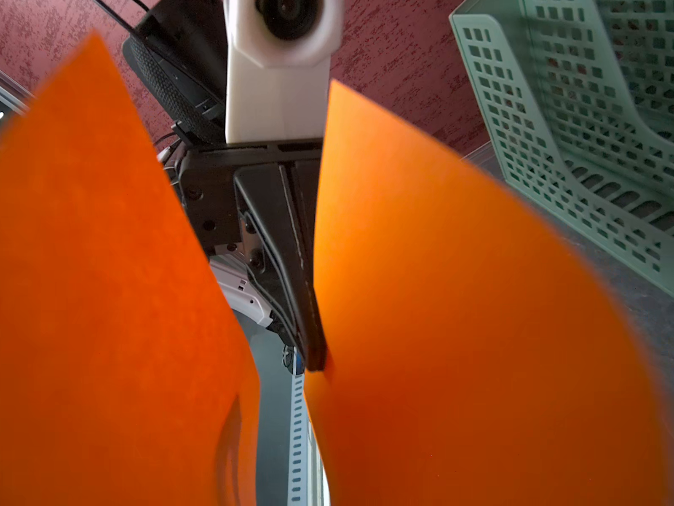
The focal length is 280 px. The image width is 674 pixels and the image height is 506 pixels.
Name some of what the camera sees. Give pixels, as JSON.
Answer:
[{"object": "paper", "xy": [453, 307]}]

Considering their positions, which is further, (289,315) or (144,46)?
(144,46)

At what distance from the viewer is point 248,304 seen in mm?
443

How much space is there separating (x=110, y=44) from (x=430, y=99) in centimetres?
61.2

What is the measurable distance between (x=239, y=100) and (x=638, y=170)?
19.39 inches

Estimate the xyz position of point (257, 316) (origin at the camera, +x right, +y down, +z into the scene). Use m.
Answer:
(-0.131, 0.095, 0.447)

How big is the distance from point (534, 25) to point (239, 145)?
433 millimetres

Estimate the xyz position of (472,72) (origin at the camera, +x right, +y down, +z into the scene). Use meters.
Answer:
(0.175, -0.222, 0.392)

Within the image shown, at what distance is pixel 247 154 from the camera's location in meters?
0.131

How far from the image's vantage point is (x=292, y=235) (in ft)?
0.362

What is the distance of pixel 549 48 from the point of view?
0.379 metres

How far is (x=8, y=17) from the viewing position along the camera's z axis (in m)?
0.416

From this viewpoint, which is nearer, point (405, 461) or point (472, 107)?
point (405, 461)

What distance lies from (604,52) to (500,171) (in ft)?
0.749

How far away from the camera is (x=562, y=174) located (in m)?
0.368

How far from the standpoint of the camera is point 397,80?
0.559m

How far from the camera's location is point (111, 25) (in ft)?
1.454

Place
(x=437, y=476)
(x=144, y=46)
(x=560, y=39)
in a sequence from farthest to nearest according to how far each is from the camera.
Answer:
(x=560, y=39)
(x=144, y=46)
(x=437, y=476)
